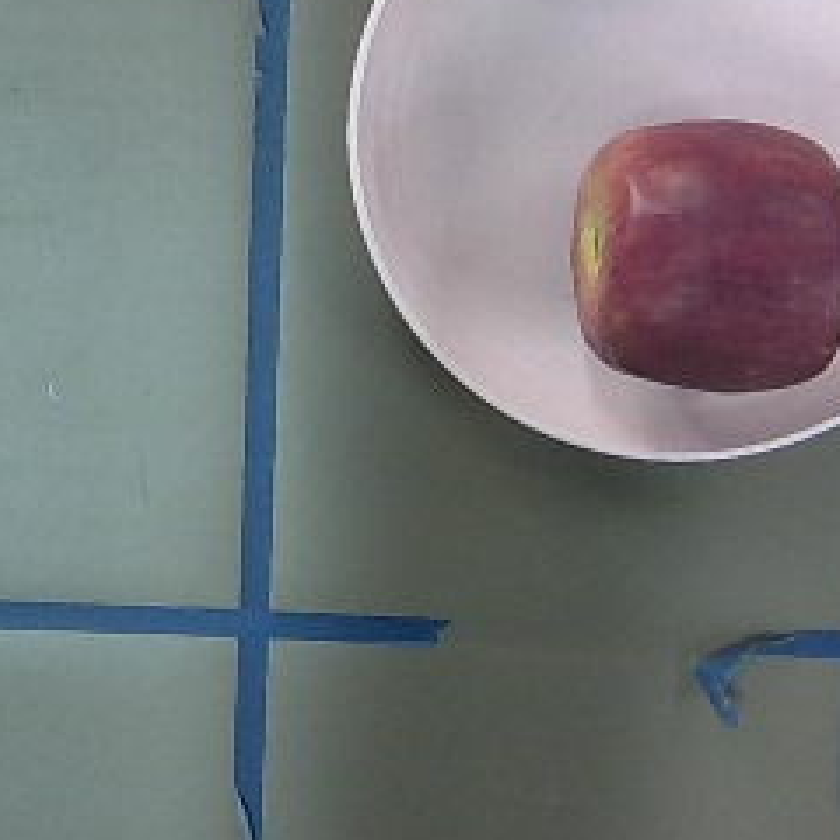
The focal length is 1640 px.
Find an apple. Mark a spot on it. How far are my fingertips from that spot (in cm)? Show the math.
Where the fingertips would meet: at (352, 647), depth ≈ 15.9 cm
Apple: at (708, 222), depth ≈ 41.8 cm
Forward = object depth - fingertip depth = 41.8 - 15.9 = 25.9 cm
Right of the fingertips ≈ 10.9 cm
Down from the fingertips ≈ -4.6 cm
Distance = √(forward² + right² + down²) = √(25.9² + 10.9² + (-4.6)²) = 28.5 cm
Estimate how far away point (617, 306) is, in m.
0.43
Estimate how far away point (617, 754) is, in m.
0.53
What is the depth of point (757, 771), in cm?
53.0
